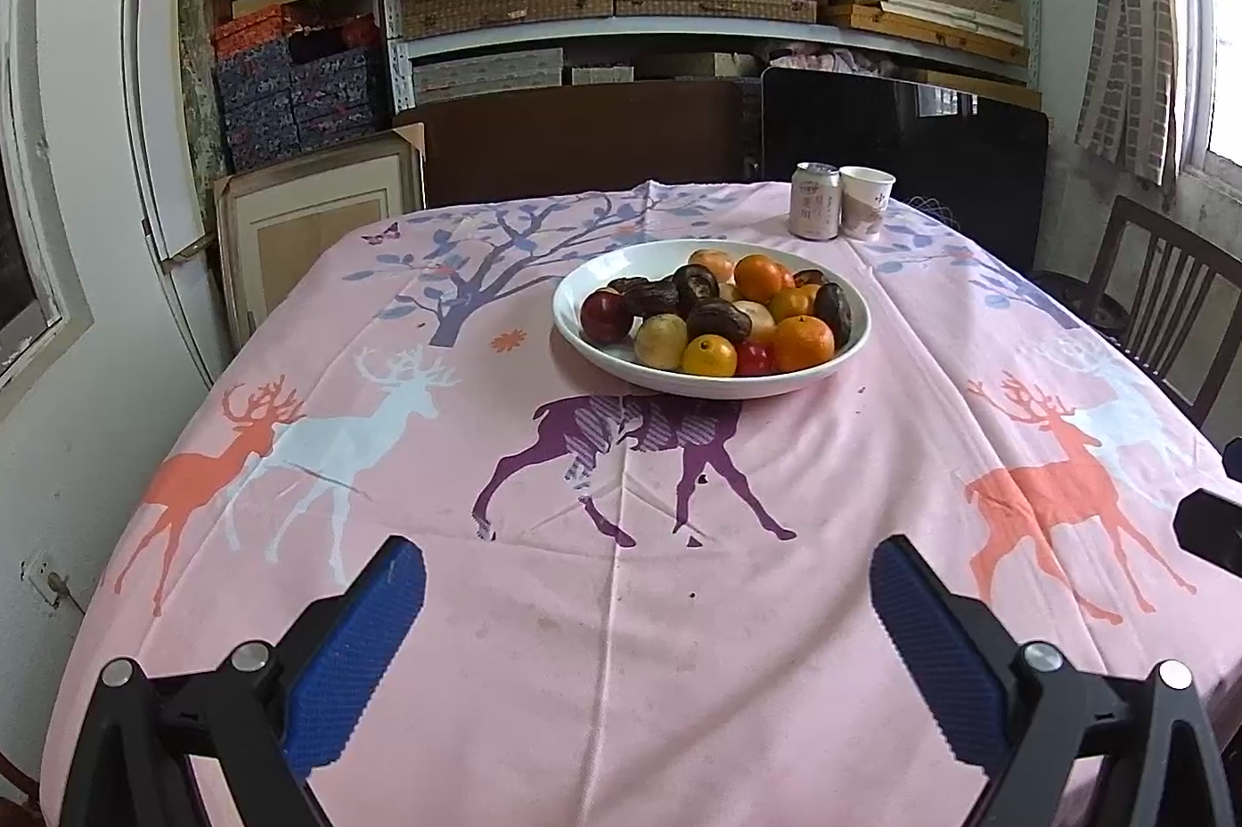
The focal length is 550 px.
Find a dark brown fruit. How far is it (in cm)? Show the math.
Pixel: (715, 316)
Opposite edges: (687, 318), (752, 323)
Size in the image = √((752 - 687)² + (323 - 318)²) = 65 px
Physical size ≈ 4.4 cm
Depth = focal length · physical size / size in the image = 550 · 4.4 / 65 = 37.2 cm
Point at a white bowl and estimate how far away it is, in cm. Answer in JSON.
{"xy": [651, 260], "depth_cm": 52.6}
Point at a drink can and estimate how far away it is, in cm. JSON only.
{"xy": [814, 212], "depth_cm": 62.5}
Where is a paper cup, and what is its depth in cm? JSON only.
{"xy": [864, 188], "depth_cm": 60.4}
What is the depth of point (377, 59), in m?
1.143
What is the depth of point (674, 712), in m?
0.197
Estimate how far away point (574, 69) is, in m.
1.241
